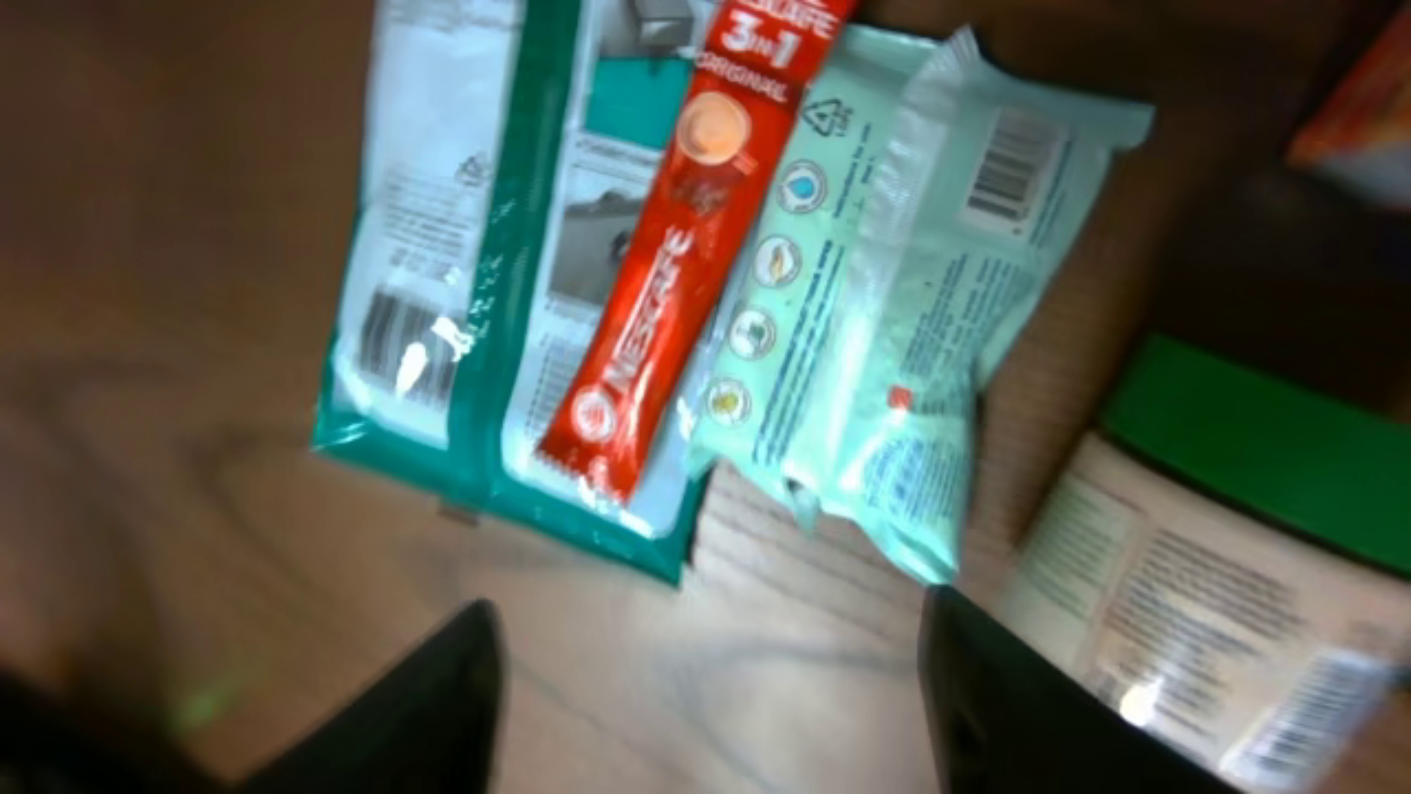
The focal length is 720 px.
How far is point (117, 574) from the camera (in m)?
0.314
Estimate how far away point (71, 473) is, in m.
0.308
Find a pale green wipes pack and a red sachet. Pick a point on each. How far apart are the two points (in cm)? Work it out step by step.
Pale green wipes pack: pixel (993, 168), depth ~ 16.3 cm
Red sachet: pixel (772, 36), depth ~ 17.1 cm
Offset in the image plane ~ 6.0 cm
Depth offset = 17.1 - 16.3 = 0.8 cm
Total distance = sqrt(offset in the image plane**2 + depth offset**2) = sqrt(6.0**2 + 0.8**2) = 6.1 cm
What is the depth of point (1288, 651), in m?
0.126
